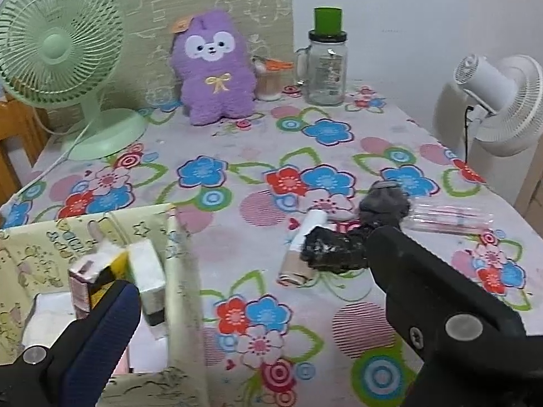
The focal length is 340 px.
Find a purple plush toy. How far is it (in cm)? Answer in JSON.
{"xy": [209, 58], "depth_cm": 57.4}
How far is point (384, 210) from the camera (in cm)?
36.6
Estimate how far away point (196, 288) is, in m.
0.283
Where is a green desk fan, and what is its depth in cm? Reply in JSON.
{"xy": [57, 30], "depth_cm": 36.3}
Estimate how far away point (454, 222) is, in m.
0.358
